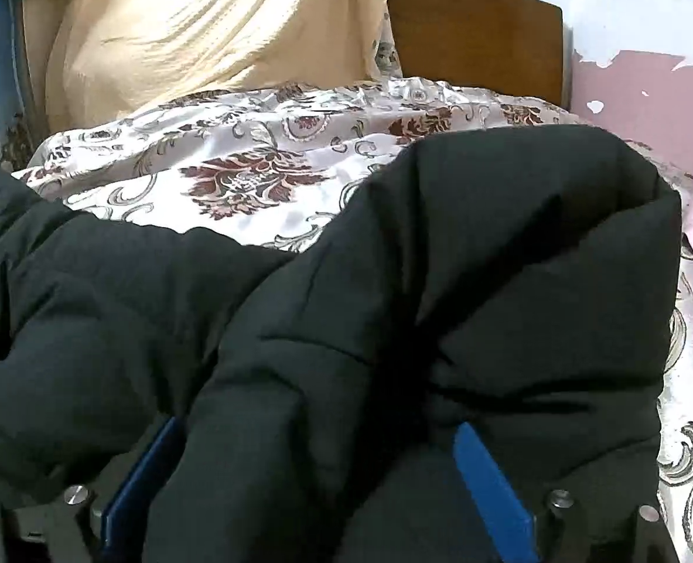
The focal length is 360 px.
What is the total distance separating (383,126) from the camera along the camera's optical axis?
506 millimetres

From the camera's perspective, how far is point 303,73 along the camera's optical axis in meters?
1.011

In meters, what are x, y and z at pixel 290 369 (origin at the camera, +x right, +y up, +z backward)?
(-0.014, -0.022, -0.087)

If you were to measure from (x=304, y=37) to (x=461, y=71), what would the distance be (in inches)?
24.47

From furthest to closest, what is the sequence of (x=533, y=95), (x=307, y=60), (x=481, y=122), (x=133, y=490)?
(x=533, y=95)
(x=307, y=60)
(x=481, y=122)
(x=133, y=490)

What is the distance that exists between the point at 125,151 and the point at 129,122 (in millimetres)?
181

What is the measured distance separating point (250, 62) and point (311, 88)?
0.231 meters

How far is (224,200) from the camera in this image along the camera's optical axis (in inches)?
11.56

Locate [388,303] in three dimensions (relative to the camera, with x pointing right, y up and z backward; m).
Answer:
(0.011, -0.006, -0.094)

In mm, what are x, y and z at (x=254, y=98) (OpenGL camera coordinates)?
(-205, 437, -755)

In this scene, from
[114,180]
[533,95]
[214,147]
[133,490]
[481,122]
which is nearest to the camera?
[133,490]

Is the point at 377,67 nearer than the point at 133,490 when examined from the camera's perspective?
No

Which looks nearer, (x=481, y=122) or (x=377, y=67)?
(x=481, y=122)

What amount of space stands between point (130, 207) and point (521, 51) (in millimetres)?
1500

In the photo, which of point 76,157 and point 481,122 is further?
point 481,122

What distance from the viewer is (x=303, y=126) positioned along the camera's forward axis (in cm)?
45.5

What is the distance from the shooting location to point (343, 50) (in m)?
1.123

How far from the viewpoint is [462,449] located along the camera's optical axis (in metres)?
0.096

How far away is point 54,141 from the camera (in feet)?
1.357

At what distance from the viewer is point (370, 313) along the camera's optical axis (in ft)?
0.304

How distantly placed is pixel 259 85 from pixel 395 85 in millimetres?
445

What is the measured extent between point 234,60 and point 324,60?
0.366m

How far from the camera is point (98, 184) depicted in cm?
32.8
